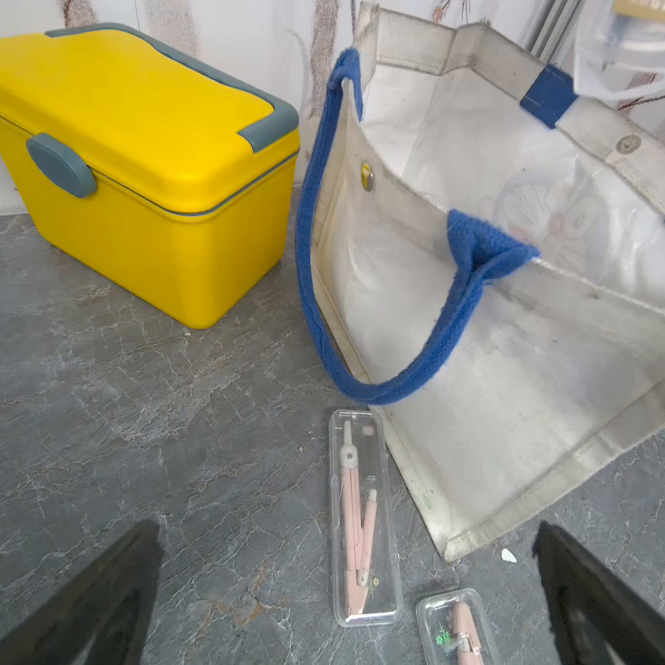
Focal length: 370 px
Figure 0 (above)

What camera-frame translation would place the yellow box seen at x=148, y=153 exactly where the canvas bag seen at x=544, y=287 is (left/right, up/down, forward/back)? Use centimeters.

19.8 centimetres right, 8.8 centimetres down and 9.5 centimetres back

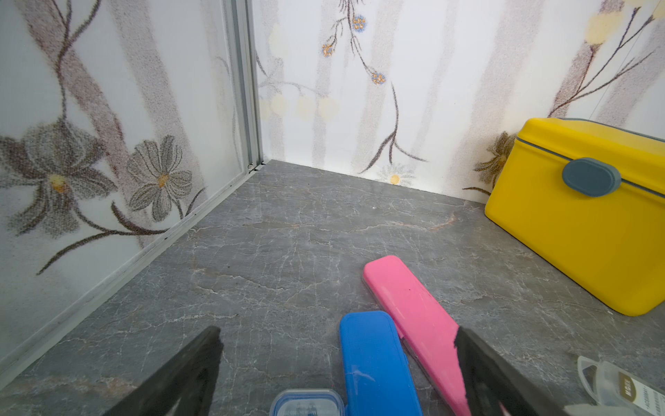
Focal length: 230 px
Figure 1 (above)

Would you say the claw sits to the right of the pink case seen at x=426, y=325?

no

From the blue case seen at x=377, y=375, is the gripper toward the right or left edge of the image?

left

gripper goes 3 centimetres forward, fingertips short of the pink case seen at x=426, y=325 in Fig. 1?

yes

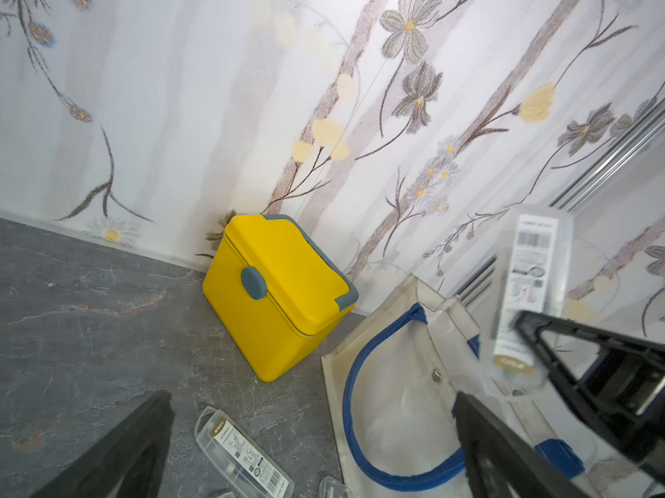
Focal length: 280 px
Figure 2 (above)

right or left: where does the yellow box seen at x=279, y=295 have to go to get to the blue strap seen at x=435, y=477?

right

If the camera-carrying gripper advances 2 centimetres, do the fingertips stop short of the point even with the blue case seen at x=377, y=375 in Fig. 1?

yes

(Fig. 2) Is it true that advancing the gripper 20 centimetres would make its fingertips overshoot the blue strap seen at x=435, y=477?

yes

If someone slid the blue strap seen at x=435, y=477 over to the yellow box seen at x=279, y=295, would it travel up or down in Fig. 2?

up

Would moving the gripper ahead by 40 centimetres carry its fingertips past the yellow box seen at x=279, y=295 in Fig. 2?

yes

